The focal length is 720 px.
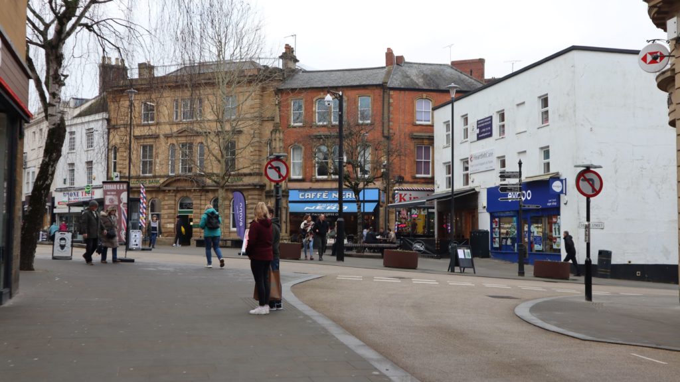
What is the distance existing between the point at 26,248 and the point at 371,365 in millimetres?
12123

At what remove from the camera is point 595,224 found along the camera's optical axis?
17812mm

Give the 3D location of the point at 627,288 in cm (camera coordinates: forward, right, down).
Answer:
(2289, 920, 312)

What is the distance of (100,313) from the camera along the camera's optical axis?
33.8 ft

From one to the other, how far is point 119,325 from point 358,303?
5.24 meters

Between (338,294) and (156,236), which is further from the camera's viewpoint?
(156,236)

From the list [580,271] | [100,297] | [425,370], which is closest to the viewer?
[425,370]

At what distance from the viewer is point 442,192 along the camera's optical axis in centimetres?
4281

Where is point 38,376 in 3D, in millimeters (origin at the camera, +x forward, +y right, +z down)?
(6297, -2655, 1630)

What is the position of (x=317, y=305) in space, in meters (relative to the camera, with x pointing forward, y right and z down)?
(12.55, -0.39, 2.01)

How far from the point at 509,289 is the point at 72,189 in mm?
50388

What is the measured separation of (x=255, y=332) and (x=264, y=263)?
1.99 metres

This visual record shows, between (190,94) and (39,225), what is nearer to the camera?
(190,94)

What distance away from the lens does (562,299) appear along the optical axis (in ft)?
53.1

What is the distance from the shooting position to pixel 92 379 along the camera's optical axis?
622cm

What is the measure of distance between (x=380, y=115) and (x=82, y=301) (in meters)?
38.3

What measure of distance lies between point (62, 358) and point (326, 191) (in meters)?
42.5

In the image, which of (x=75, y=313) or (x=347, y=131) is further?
(x=347, y=131)

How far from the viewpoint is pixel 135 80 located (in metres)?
14.6

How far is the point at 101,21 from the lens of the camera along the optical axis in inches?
581

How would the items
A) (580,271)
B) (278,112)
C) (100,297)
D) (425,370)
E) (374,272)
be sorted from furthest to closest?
(278,112) > (580,271) > (374,272) > (100,297) > (425,370)

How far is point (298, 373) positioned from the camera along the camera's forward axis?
664 cm

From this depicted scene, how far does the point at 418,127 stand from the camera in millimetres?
48906
